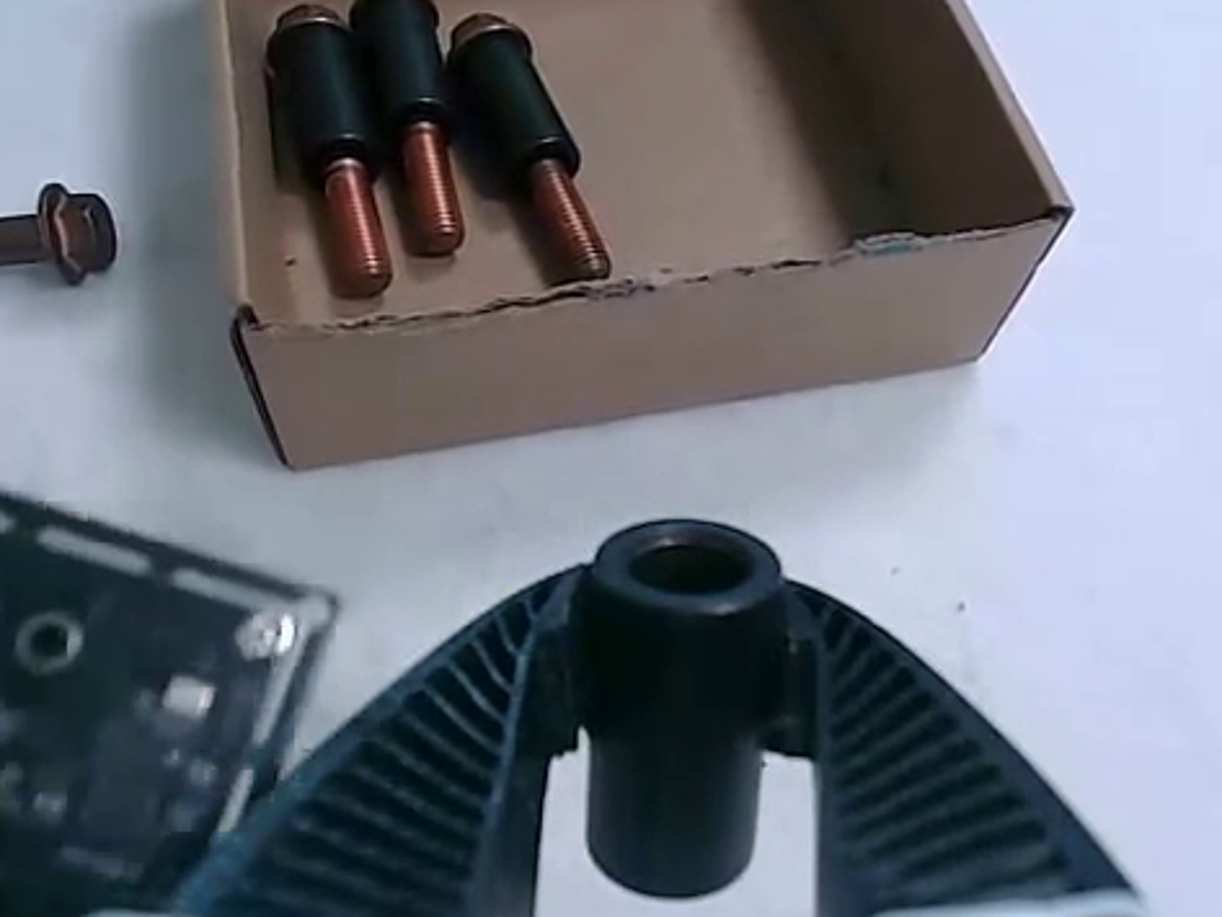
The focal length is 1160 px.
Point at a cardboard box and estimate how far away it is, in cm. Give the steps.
Location: (657, 355)
Edges: (221, 137), (1001, 69)
Size in pixels = √((1001 − 221)² + (137 − 69)²) = 783 px
Real size ≈ 14.8 cm
Distance = focal length × real size / size in pixels = 1160 × 14.8 / 783 = 21.9 cm
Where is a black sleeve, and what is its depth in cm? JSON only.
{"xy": [680, 709], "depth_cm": 12.0}
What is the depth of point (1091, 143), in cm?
30.5
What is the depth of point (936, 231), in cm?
26.5
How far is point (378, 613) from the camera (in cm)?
21.2
